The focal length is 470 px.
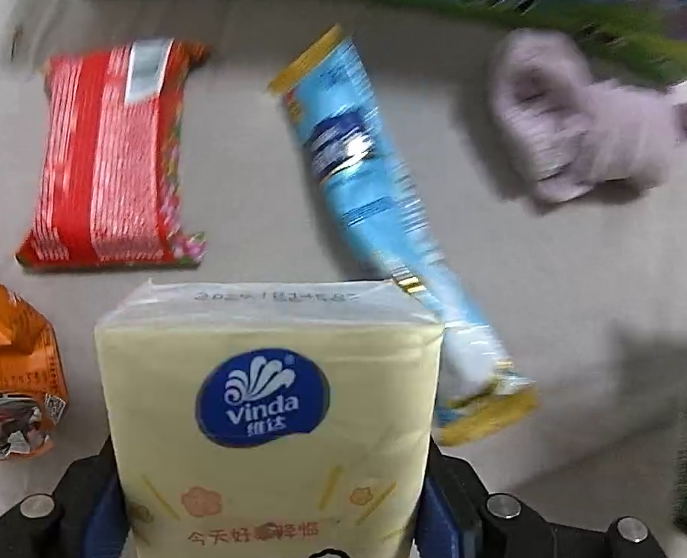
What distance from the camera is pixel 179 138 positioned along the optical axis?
18.9 cm

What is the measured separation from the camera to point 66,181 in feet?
0.563

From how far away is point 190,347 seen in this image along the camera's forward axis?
2.91 inches

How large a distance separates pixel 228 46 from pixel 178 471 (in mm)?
188

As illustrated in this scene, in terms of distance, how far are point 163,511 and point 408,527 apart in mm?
50

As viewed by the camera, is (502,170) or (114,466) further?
(502,170)

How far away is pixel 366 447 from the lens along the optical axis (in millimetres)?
80

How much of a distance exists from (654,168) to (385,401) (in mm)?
198

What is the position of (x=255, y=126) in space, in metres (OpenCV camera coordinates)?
(-0.037, -0.066, 0.193)

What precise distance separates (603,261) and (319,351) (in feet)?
0.591

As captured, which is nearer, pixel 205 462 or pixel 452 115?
pixel 205 462

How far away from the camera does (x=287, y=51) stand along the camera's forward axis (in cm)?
19.7

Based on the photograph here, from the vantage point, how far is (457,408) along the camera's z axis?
0.172 metres

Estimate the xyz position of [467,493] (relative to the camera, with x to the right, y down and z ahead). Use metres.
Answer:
(0.026, 0.043, 0.085)

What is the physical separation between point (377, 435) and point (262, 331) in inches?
1.09

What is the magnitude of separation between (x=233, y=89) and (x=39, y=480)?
20.6cm

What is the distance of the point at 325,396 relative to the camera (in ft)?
0.254

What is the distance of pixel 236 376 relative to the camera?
75mm

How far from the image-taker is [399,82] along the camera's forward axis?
200mm

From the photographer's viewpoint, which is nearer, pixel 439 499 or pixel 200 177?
pixel 439 499

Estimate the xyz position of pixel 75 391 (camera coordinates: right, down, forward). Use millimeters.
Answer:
(-117, 50, 178)
